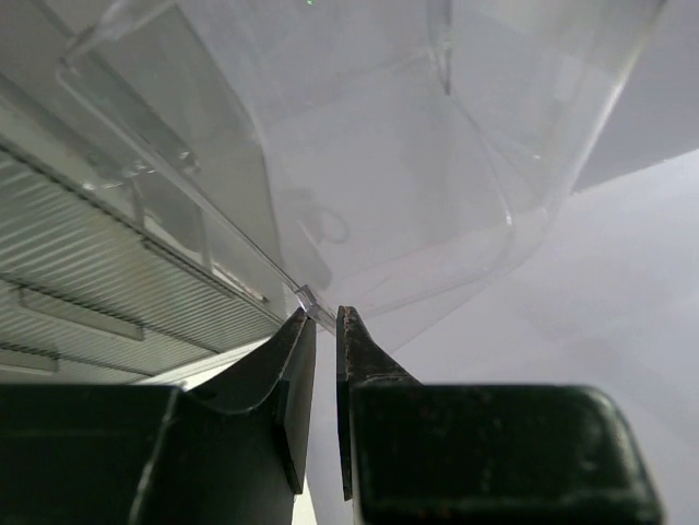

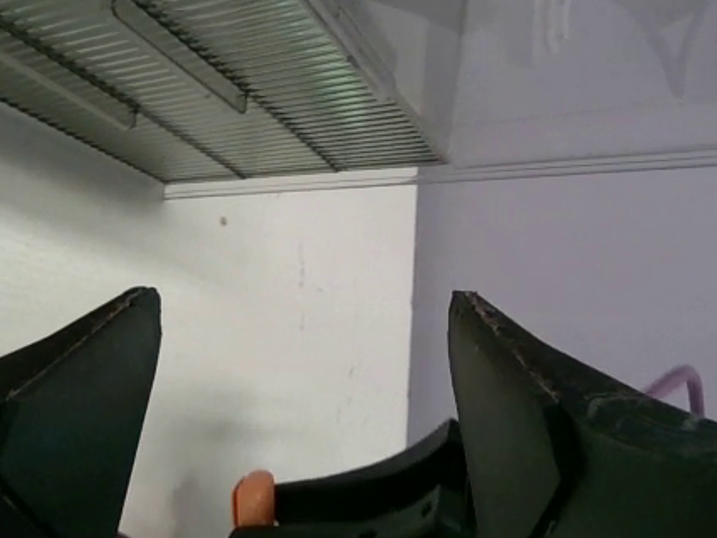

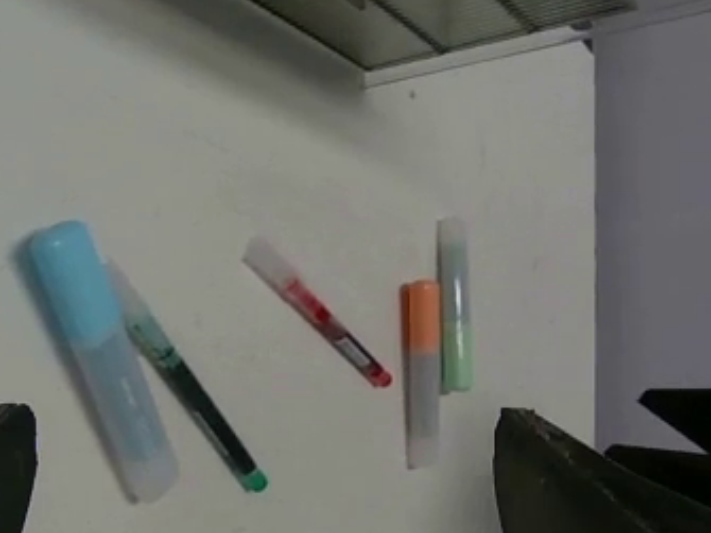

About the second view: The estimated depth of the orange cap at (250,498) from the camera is 33.6 cm.
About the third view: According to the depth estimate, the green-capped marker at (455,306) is 57.5 cm from the camera.
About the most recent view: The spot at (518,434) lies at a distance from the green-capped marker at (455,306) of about 44.3 cm.
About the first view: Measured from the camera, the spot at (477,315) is 75.3 cm away.
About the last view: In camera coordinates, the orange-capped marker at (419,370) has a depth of 52.6 cm.
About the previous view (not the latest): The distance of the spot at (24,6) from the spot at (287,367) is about 34.0 cm.
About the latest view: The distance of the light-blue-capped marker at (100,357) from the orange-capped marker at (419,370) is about 25.8 cm.
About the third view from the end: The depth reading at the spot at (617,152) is 70.2 cm.
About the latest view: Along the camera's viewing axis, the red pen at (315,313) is 44.5 cm out.
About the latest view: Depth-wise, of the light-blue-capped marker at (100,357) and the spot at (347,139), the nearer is the light-blue-capped marker at (100,357).
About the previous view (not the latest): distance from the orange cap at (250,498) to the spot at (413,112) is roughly 21.2 cm
